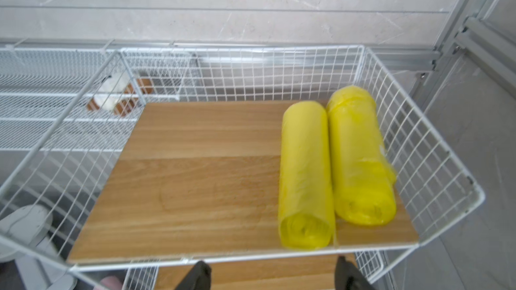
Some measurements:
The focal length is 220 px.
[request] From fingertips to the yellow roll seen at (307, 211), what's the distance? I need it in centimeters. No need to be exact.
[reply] 6 centimeters
